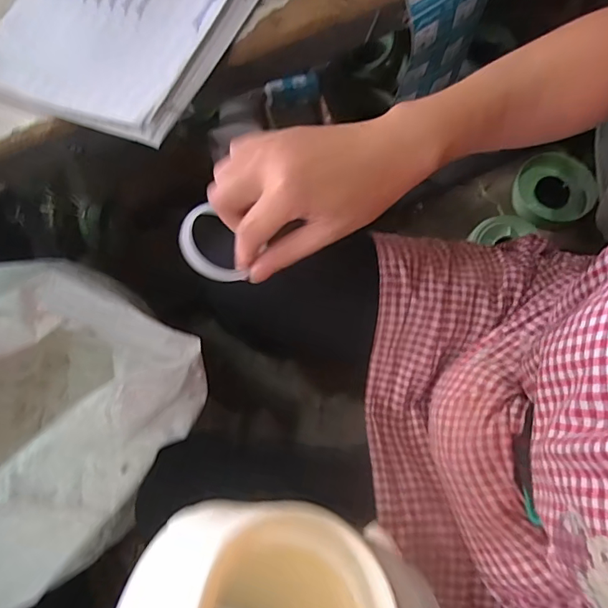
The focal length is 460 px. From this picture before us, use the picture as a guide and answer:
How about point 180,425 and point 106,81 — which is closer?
point 106,81

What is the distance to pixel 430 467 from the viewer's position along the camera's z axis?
0.46 metres

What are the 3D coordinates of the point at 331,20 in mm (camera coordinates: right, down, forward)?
(27, -276, 435)

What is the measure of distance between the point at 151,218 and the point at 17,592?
86.5 centimetres

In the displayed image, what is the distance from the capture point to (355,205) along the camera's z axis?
29.0 centimetres

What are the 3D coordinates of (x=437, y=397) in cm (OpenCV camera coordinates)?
(12.5, 8.7, 44.7)

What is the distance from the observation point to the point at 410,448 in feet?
1.55

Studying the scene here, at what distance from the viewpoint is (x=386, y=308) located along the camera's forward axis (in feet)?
1.48

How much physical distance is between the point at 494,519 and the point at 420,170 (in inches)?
10.72

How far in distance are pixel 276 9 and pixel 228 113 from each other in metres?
0.69

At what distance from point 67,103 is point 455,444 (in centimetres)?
43.9

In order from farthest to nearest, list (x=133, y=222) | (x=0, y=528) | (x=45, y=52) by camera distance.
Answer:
(x=133, y=222)
(x=45, y=52)
(x=0, y=528)

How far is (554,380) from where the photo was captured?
11.98 inches

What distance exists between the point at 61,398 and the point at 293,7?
1.691 feet

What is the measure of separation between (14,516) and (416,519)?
336mm

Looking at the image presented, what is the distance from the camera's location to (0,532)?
364 mm

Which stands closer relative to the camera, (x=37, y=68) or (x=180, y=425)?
(x=37, y=68)

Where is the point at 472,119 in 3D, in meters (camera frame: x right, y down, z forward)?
(0.111, -0.123, 0.305)

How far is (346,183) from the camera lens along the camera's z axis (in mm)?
280

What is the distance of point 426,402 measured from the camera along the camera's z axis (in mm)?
494

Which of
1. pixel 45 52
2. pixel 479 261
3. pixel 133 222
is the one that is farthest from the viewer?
pixel 133 222

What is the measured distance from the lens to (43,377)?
555 mm

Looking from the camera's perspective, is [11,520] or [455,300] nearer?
[11,520]
